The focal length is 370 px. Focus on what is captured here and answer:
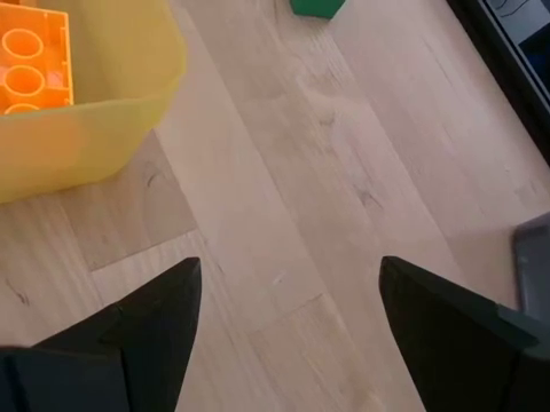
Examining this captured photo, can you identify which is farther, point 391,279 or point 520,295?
point 520,295

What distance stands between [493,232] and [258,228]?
6.67 inches

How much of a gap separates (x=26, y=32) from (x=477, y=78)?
31.6 centimetres

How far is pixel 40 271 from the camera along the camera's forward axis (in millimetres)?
125

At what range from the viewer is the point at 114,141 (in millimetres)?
111

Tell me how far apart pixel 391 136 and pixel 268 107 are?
85 millimetres

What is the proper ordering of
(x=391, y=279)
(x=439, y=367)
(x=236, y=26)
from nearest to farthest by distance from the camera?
1. (x=439, y=367)
2. (x=391, y=279)
3. (x=236, y=26)

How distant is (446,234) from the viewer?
0.227 m

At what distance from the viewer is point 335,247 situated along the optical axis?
0.187 meters

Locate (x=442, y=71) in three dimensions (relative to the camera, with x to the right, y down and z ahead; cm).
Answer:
(12.9, -10.4, 29.1)

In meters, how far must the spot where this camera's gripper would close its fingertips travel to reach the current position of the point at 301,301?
0.063

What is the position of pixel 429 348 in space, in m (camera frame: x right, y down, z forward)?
(0.034, 0.031, 0.082)

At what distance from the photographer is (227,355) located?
0.473 ft

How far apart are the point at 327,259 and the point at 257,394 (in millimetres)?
69

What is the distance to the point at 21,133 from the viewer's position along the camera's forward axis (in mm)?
84

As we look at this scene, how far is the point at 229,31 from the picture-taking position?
8.09 inches

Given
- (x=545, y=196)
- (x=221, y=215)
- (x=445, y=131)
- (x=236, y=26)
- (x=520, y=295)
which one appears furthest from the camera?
(x=545, y=196)

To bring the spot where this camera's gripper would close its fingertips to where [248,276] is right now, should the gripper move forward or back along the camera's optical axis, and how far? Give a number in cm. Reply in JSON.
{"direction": "forward", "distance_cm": 5.0}

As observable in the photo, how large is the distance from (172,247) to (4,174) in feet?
0.215

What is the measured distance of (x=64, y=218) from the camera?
5.31 inches

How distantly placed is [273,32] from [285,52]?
15 millimetres

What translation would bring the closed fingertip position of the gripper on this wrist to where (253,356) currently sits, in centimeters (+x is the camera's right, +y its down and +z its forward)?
(-1.3, 4.2, 3.9)

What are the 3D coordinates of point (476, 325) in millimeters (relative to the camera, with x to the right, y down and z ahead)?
(36, 21, 67)

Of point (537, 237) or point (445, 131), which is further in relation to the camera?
point (445, 131)

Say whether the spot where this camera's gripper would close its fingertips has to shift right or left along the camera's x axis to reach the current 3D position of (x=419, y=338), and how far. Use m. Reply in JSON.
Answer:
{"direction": "right", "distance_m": 0.029}

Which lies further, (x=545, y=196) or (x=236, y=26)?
(x=545, y=196)

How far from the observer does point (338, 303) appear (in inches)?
6.92
